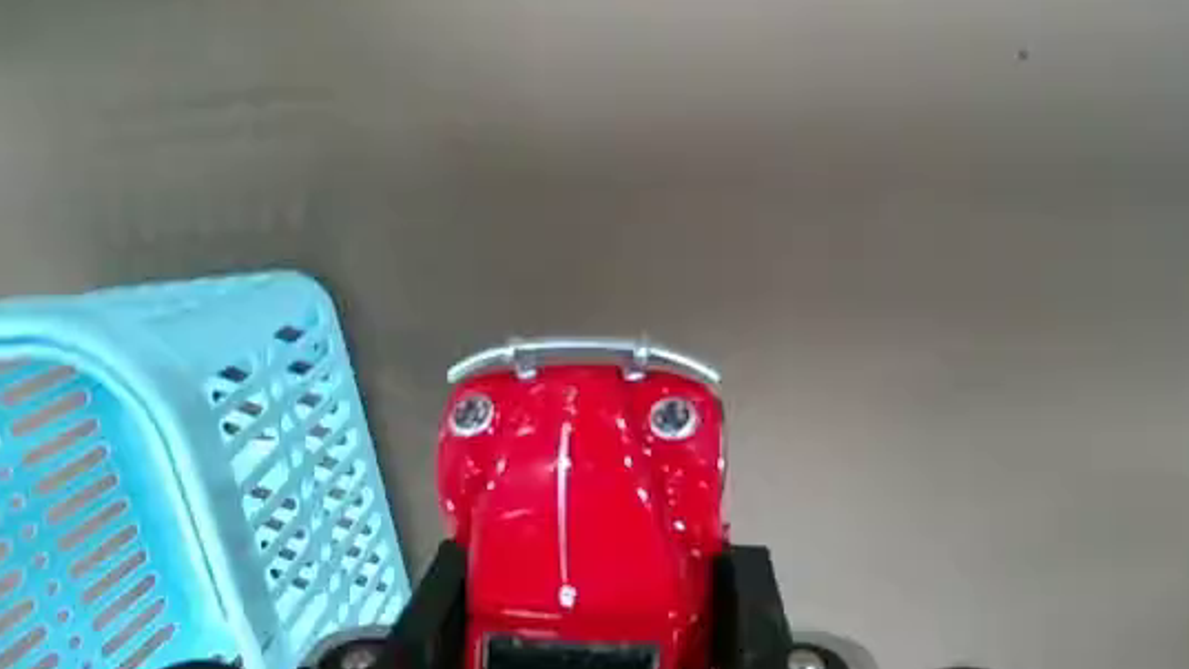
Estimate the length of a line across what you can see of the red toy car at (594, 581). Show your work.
Actual size ~ 3.6 cm
Endpoints: (469, 585), (710, 579)
Apparent size = sqrt((710 - 469)**2 + (585 - 579)**2) = 241 px
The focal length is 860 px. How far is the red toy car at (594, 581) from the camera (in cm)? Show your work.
Distance = focal length * actual size / apparent size = 860 * 3.6 / 241 = 12.8 cm
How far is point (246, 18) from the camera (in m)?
0.458
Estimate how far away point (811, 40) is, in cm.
41.9
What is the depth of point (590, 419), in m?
0.131
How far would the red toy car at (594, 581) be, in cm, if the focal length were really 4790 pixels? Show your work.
Distance = focal length * actual size / apparent size = 4790 * 3.6 / 241 = 71.6 cm
